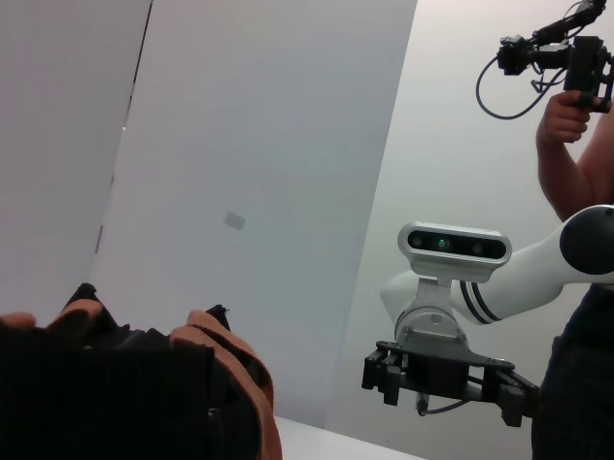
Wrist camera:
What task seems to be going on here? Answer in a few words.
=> Unclear, perhaps setting up or operating robot arms
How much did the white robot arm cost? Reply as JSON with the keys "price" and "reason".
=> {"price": null, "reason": "The photo can't show what the arm cost."}
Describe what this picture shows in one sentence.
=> A white robot arm with a camera and a black gripper is in front of pale panels, with a person at the right holding a black device and a dark gripper with orange-brown parts at the lower left.
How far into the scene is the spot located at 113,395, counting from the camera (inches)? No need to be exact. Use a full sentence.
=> The distance from the camera to the spot located at 113,395 is 11 inches.
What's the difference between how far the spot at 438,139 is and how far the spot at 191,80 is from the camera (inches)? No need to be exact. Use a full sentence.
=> The range offset of the spot at 438,139 beyond the spot at 191,80 is 41 inches.
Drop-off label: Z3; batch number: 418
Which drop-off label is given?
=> Z3
